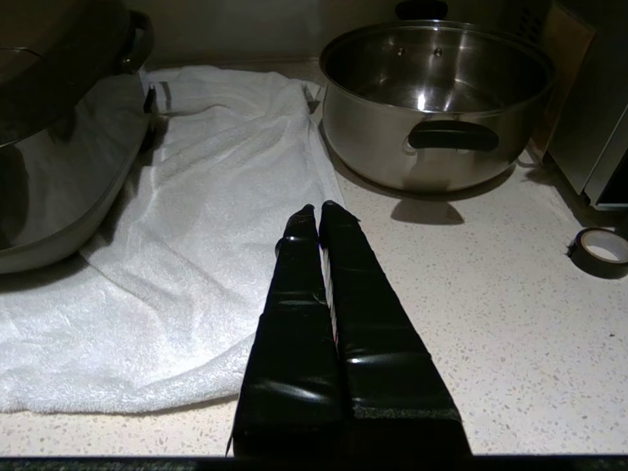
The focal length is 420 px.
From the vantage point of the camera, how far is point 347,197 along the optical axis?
49.5 centimetres

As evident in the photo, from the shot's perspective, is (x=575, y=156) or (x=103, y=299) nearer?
(x=103, y=299)

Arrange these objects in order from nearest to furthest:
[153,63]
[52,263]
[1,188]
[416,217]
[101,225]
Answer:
[1,188]
[52,263]
[101,225]
[416,217]
[153,63]

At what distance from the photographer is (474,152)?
0.431 meters

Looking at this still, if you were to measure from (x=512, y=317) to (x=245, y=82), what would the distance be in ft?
1.633

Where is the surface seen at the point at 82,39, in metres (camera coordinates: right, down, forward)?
(-0.204, -0.172, 0.354)

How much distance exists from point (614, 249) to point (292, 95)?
0.437 meters

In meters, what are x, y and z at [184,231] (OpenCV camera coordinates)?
(-0.138, -0.004, 0.435)

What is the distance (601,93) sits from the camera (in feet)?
1.442

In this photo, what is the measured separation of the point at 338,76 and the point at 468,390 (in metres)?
0.394

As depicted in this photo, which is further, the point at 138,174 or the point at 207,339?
the point at 138,174

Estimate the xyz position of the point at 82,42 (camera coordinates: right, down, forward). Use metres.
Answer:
(-0.204, -0.169, 0.353)

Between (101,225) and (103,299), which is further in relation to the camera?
(101,225)

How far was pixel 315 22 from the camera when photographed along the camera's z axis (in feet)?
2.154

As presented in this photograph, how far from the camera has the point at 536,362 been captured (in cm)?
35.8

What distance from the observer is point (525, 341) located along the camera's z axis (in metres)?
0.372

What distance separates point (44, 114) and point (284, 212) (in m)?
0.240

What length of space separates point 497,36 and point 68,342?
1.988 feet

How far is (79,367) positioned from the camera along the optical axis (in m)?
0.327

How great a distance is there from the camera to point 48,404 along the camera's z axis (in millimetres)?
305

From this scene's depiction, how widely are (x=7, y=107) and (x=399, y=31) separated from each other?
48.6 centimetres

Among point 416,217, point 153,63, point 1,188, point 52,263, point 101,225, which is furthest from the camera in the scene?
point 153,63

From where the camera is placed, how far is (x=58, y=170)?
12.89 inches
